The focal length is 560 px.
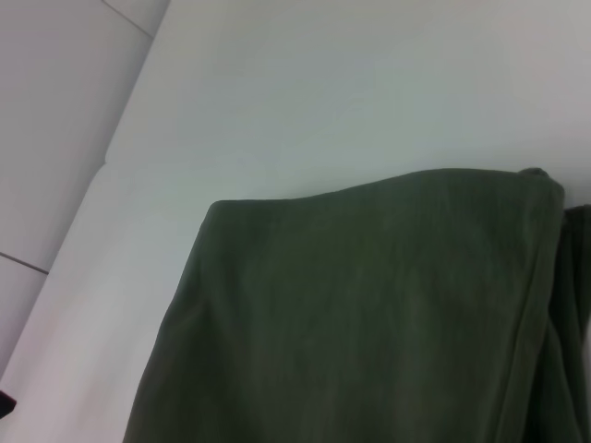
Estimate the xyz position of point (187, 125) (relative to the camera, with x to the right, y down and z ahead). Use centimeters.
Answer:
(-12.1, -10.6, 59.8)

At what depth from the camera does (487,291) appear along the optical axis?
0.203m

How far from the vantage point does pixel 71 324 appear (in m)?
0.590

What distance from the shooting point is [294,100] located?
1.481 feet

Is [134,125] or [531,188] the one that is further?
[134,125]

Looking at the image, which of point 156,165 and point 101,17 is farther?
point 101,17

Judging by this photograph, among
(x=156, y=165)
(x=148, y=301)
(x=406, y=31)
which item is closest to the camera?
(x=406, y=31)

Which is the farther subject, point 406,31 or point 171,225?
point 171,225

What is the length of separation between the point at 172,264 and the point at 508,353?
0.345 meters

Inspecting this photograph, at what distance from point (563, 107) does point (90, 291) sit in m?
0.494

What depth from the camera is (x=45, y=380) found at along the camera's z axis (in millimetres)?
573

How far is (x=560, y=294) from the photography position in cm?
20.9

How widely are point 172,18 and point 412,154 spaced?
0.616 metres

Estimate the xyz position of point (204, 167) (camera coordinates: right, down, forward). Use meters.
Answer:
(-0.090, -0.053, 0.521)

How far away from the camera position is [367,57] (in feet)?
1.312

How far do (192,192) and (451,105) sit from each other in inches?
10.85

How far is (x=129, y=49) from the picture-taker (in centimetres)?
83.2

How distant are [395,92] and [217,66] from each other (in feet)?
1.007

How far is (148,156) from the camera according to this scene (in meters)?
0.645

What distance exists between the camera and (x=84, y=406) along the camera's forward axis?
1.592 ft

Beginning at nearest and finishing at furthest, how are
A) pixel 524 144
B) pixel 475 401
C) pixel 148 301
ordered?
1. pixel 475 401
2. pixel 524 144
3. pixel 148 301

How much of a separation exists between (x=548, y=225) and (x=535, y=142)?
7.4 cm

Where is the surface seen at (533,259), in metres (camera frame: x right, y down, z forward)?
(0.082, 0.013, 0.199)
